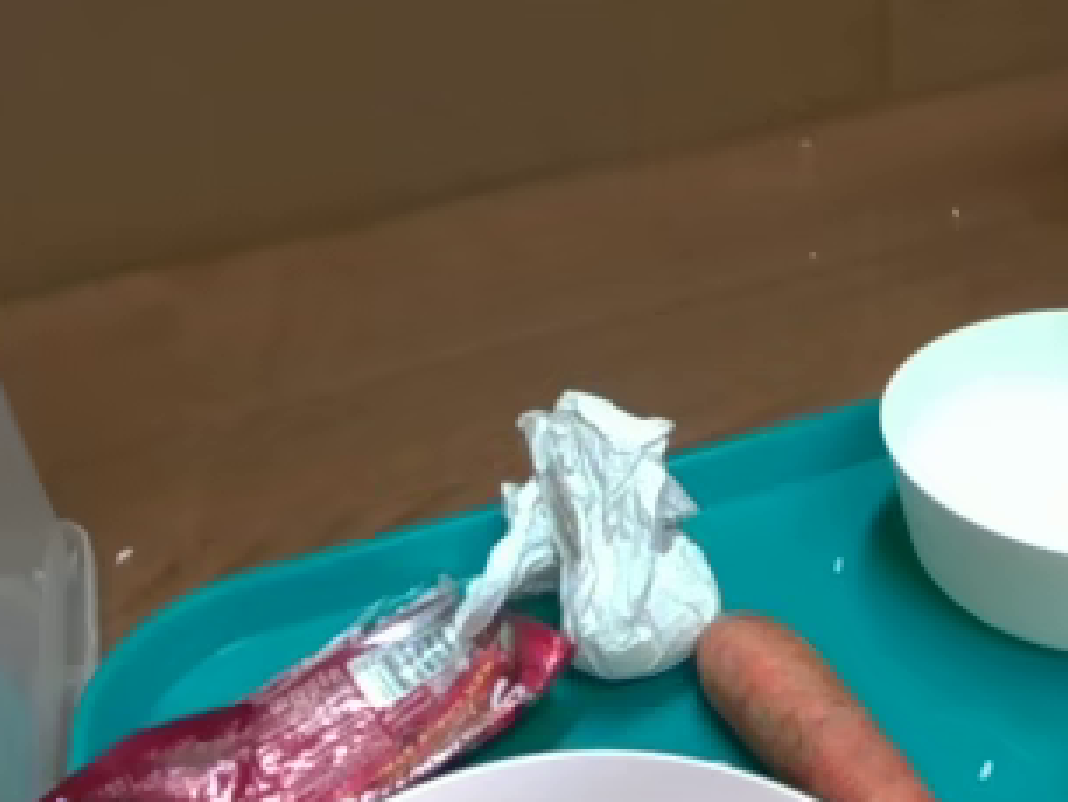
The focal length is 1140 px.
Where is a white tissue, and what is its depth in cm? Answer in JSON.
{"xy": [593, 544], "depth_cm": 29.9}
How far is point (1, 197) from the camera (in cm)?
55.0
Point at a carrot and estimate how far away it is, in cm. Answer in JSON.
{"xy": [789, 709], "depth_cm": 27.2}
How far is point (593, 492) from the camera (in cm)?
30.3
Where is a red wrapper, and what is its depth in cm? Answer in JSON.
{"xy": [222, 789], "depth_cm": 27.2}
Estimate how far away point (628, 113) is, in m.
0.61
